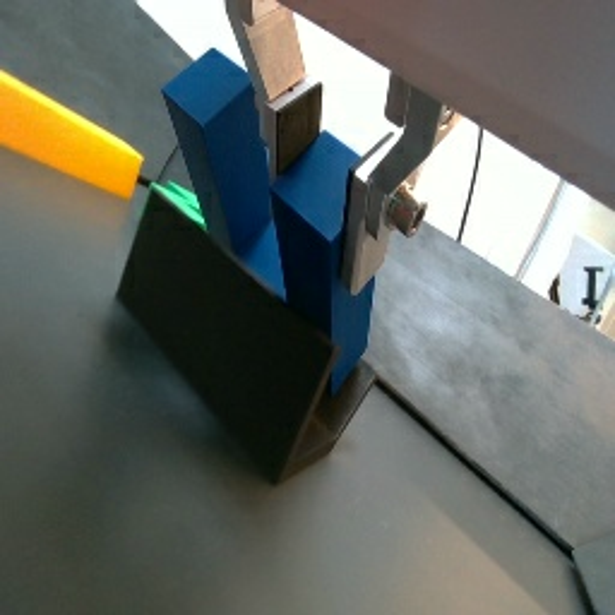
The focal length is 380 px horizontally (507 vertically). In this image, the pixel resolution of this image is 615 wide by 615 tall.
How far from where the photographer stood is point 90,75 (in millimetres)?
442

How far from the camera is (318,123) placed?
0.141 m

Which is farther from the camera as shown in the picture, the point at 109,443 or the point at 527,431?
the point at 527,431

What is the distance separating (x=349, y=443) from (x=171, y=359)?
4.33 inches

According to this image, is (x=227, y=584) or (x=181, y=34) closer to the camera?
(x=227, y=584)

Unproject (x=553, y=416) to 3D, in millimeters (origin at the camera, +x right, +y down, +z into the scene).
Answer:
(235, 74, 346)

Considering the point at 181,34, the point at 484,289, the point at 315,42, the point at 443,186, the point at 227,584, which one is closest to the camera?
the point at 227,584

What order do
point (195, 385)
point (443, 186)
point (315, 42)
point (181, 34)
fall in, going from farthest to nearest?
point (443, 186) → point (315, 42) → point (181, 34) → point (195, 385)

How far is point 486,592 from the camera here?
0.178 metres

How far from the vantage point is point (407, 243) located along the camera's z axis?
46.4 centimetres

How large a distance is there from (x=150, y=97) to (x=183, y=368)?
456mm

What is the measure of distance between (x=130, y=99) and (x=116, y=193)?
6.83 inches

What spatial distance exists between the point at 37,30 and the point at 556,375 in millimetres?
594

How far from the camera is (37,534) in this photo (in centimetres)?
8.5

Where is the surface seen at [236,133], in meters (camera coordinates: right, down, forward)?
(-0.029, -0.060, 0.169)

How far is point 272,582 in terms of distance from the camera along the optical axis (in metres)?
0.112

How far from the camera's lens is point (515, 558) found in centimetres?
23.0

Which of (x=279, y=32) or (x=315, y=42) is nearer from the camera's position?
(x=279, y=32)

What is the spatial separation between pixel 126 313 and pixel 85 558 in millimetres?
121

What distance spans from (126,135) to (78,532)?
47.3cm

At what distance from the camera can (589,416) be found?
0.346m

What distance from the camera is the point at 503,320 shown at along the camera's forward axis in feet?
1.323

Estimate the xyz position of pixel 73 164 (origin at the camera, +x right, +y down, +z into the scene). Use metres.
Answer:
(-0.204, -0.098, 0.334)
